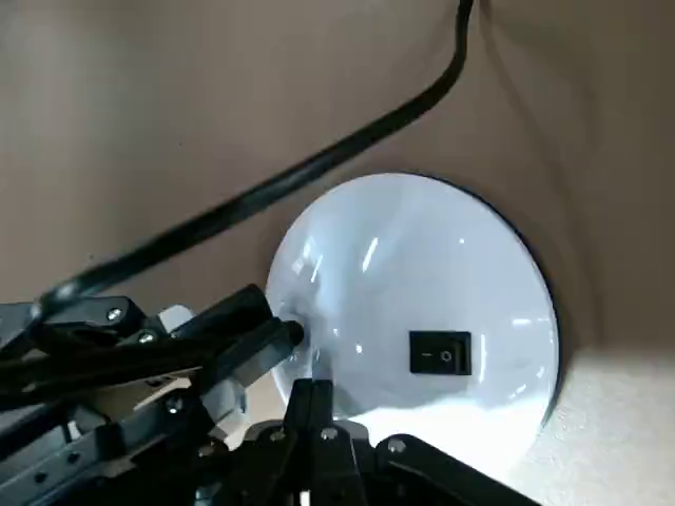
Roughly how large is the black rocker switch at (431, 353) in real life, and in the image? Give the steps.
True size ≈ 2.4 cm
Edges: (409, 353), (470, 353)
Apparent size = 470 − 409 = 61 px
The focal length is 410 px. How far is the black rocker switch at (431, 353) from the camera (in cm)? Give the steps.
Distance = focal length × true size ÷ apparent size = 410 × 2.4 ÷ 61 = 16.1 cm
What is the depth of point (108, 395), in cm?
13.0
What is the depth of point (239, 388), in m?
0.15
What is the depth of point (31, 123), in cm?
38.6
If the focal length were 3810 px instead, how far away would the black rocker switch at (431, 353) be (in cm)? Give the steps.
Distance = focal length × true size ÷ apparent size = 3810 × 2.4 ÷ 61 = 149.9 cm
